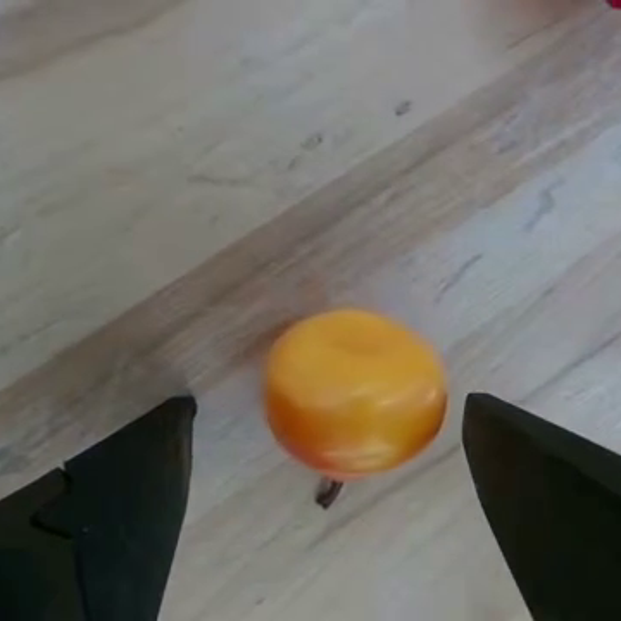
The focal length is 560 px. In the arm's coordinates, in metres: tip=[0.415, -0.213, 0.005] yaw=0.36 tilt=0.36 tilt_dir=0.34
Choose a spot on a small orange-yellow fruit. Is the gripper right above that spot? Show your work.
Small orange-yellow fruit: pixel (354, 373)
Going straight down, the gripper lands at: (323, 413)
Offset right in the picture ≈ -0.001 m
Offset up in the picture ≈ 0.014 m
Picture right, in the arm's axes = (cos(yaw), sin(yaw)) = (cos(0.36), sin(0.36)) = (0.936, 0.352)
Picture up, in the arm's axes = (-sin(yaw), cos(yaw)) = (-0.352, 0.936)
Move = offset right × picture right + offset up × picture up = -0.001 × (0.936, 0.352) + 0.014 × (-0.352, 0.936) = (-0.006, 0.013) m
Goal = tip + move = (0.415, -0.213) + (-0.006, 0.013) = (0.409, -0.200) m
Distance to move = √((-0.006)² + 0.013²) = 0.014 m
Lined up (within 0.02 m)? 0.014 < 0.02, so yes
